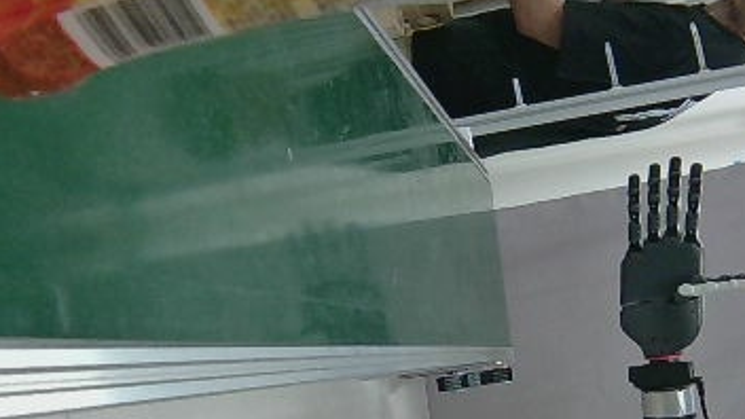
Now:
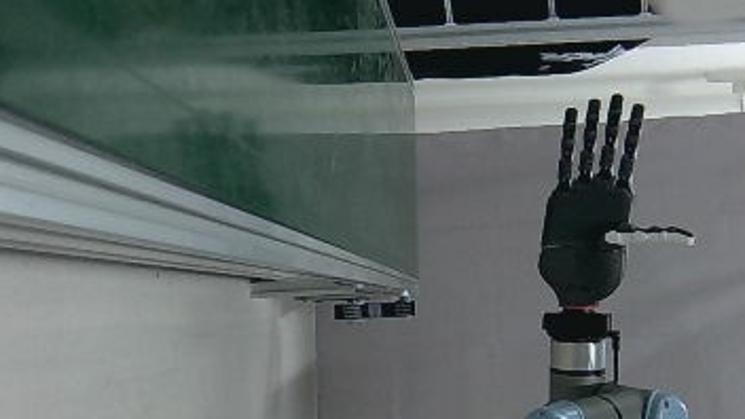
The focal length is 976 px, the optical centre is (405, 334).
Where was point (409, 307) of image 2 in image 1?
[507, 373]
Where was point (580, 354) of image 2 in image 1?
[670, 401]
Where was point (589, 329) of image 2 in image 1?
[673, 377]
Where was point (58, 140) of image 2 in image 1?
[167, 345]
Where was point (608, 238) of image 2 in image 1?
[682, 290]
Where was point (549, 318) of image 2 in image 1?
[634, 371]
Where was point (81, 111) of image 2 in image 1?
[180, 321]
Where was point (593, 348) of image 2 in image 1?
[681, 394]
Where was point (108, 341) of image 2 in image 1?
out of view
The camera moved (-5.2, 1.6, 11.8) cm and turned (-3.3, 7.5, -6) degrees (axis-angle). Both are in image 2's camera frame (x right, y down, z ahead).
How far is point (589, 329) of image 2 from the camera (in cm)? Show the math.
In image 1: (673, 377)
Lens distortion: small
Without the rotation = (673, 377) rotated by (3.3, -7.5, 6) degrees = (537, 341)
Shift in x = 537 - 589 = -52 px
Pixels from centre = 537 - 405 = 132 px
Depth = (focal length * move right - pixels from centre * move ahead) / shift = (976 * (-5.2) - 132 * 11.8) / (-52) = (-5075.2 - 1557.6) / (-52) = -6632.8 / (-52) = 127.6 cm
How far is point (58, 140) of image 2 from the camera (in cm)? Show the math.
In image 1: (167, 345)
Lens distortion: small
Without the rotation = (167, 345) rotated by (3.3, -7.5, 6) degrees = (29, 255)
Shift in y = 255 - 140 = 115 px
Pixels from centre = 255 - 334 = -79 px
Depth = (focal length * move down - pixels from centre * move ahead) / shift = (976 * 1.6 - (-79) * 11.8) / 115 = (1561.6 - (-932.2)) / 115 = 2493.8 / 115 = 21.7 cm
